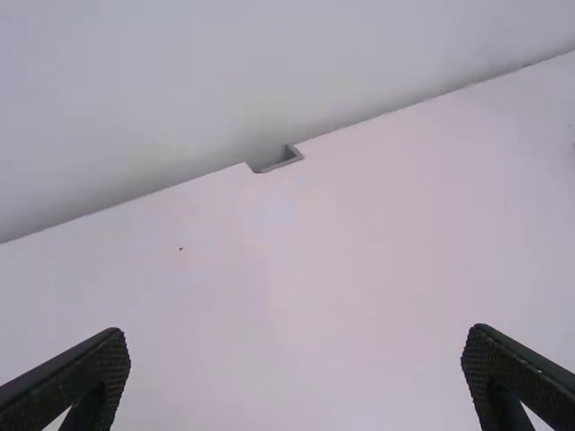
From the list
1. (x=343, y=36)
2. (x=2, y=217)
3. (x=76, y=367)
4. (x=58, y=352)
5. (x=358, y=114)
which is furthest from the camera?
(x=358, y=114)

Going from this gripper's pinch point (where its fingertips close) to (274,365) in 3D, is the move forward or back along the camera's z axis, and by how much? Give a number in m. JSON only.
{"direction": "forward", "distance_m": 0.158}

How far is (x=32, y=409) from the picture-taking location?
0.062m

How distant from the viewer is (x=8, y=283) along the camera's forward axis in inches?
11.61

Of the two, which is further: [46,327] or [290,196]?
[290,196]

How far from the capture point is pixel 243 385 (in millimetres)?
242

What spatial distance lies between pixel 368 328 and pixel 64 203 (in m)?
0.321

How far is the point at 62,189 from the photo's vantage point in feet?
1.133

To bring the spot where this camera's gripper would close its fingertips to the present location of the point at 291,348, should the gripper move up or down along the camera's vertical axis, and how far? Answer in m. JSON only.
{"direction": "down", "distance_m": 0.063}

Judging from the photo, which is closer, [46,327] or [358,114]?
[46,327]

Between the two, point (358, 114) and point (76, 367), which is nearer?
point (76, 367)

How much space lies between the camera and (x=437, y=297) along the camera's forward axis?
0.295 m

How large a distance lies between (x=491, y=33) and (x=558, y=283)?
1.406 feet

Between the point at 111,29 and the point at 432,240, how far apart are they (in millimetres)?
338

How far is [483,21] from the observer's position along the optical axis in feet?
1.699

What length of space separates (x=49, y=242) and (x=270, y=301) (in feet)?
0.721

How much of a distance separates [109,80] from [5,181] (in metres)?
0.132

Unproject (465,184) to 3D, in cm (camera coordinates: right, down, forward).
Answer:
(19.5, -3.9, 40.0)

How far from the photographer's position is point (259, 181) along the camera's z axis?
396mm

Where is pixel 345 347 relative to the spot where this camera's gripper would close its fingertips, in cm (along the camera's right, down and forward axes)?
(3.7, 6.3, 16.8)

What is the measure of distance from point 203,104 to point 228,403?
28.5 cm

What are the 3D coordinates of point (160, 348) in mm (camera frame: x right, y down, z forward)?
(-100, 97, 259)

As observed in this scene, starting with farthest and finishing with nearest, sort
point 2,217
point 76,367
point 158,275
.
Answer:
point 2,217
point 158,275
point 76,367

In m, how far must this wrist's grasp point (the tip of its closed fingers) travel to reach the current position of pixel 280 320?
0.189

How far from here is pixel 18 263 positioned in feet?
1.016

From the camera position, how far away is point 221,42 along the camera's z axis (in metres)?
0.339

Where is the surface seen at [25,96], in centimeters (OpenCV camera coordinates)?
(-22.0, -10.0, 28.3)
